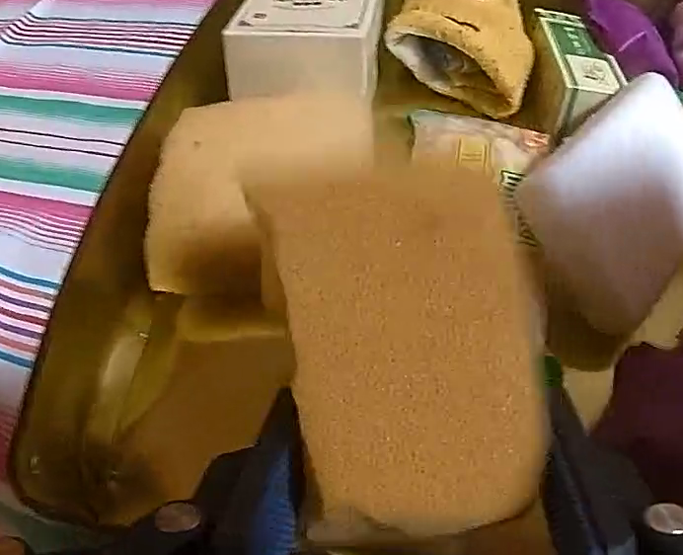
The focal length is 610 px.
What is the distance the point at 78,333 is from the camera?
0.143 m

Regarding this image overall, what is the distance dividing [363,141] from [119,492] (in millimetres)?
125

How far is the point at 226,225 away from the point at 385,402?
0.091 m

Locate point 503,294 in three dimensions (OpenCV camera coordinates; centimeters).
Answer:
(2.6, 0.3, 9.5)

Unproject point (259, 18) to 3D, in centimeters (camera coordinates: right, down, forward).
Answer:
(-3.2, -9.2, 20.3)

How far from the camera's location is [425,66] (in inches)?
9.76

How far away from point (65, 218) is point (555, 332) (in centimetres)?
17.9

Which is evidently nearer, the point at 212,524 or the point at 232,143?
the point at 212,524

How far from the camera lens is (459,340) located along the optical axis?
3.66 inches

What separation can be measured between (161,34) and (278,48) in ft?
0.447

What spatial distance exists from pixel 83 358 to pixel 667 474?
0.151m

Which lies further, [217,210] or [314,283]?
[217,210]

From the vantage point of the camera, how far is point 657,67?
241 mm

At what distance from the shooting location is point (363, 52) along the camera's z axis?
0.196m

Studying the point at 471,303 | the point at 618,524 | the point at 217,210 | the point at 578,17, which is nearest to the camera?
the point at 618,524

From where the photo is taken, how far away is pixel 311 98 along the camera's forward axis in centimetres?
19.1

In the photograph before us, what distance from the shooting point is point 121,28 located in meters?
0.304

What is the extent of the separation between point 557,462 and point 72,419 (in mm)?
113

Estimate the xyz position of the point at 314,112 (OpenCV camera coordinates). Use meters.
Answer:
(-0.009, -0.052, 0.187)

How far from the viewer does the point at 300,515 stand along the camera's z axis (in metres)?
0.090

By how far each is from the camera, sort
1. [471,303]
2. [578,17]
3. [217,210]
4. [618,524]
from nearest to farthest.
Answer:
[618,524] → [471,303] → [217,210] → [578,17]

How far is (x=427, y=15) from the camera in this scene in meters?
0.234
